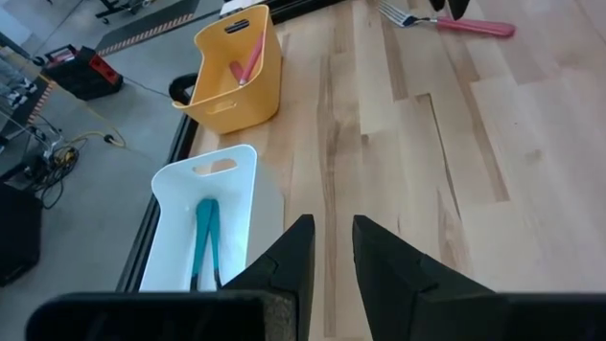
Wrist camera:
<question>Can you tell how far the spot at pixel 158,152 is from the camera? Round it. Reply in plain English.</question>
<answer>The spot at pixel 158,152 lies at roughly 203 centimetres from the camera.</answer>
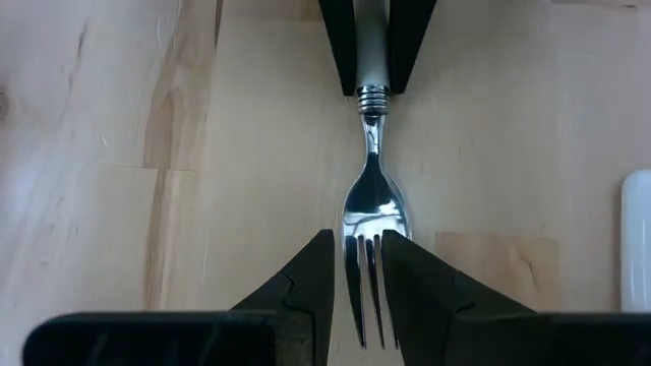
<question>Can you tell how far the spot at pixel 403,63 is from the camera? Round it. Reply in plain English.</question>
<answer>The spot at pixel 403,63 lies at roughly 12 centimetres from the camera.</answer>
